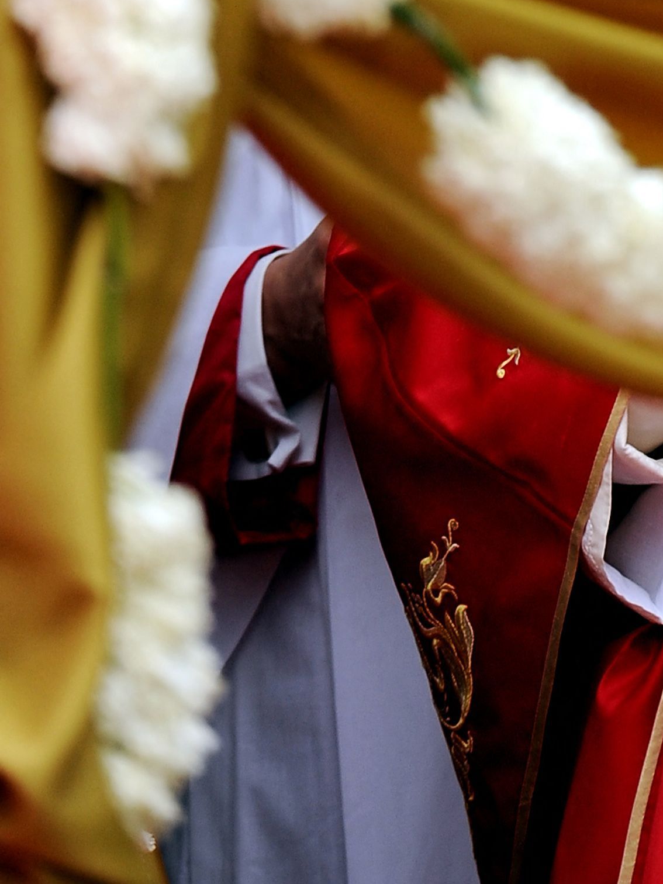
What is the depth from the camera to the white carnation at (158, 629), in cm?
1284.4
